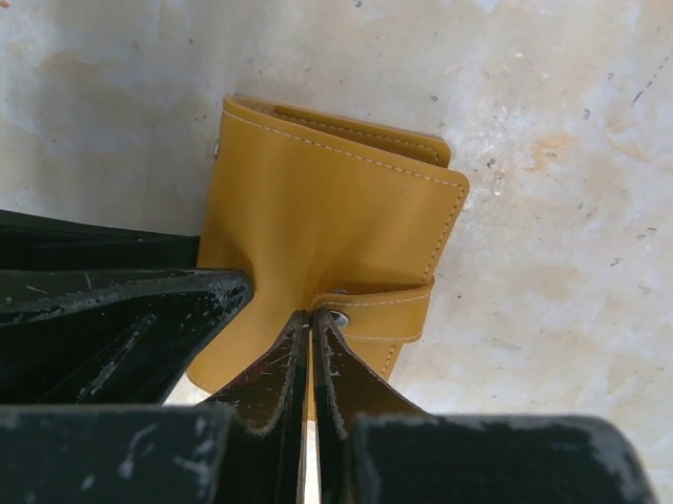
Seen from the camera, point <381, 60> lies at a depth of 0.138 metres.
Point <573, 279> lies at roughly 0.168 metres from the camera.
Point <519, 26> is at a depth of 0.134 metres.
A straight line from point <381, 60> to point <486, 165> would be 0.048 metres long.
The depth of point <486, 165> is 0.151 metres.
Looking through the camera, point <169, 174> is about 0.154 metres away.
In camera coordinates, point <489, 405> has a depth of 0.193 metres.
